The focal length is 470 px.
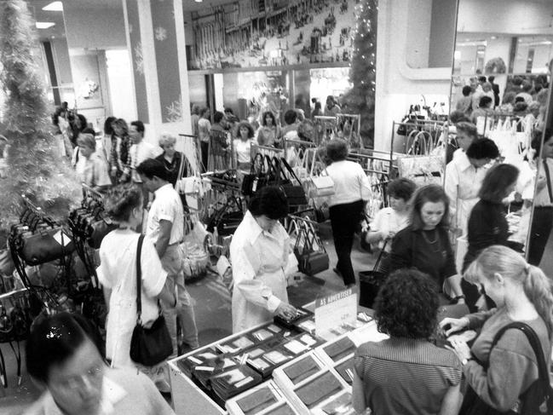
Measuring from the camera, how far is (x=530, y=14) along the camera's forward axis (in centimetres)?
362

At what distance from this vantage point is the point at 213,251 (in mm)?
5371

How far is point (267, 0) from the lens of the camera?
1275cm

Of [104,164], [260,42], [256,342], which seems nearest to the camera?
[256,342]

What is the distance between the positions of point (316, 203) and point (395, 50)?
4.80 metres

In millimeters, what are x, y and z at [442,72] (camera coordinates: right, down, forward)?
(2785, -2256, 7867)

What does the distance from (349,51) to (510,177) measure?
8355 mm

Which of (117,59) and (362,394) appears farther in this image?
(117,59)

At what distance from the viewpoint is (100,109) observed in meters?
12.1

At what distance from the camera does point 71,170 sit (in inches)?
198

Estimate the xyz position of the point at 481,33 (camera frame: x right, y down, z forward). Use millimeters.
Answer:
(1675, -1418, 3828)

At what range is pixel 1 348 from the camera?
421 centimetres

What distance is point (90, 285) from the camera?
405 cm

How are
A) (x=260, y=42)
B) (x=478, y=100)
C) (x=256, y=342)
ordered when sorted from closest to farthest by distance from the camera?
(x=256, y=342) < (x=478, y=100) < (x=260, y=42)

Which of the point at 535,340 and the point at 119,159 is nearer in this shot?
the point at 535,340

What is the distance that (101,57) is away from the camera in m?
11.1

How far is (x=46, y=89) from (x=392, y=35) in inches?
242

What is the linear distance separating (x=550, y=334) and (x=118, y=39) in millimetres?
10809

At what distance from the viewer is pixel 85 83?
11391 mm

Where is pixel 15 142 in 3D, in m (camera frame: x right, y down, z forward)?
(-2.54, -0.63, 4.57)

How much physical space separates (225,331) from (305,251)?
1.14 meters

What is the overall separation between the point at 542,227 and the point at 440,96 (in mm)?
5606

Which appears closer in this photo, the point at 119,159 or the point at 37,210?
the point at 37,210
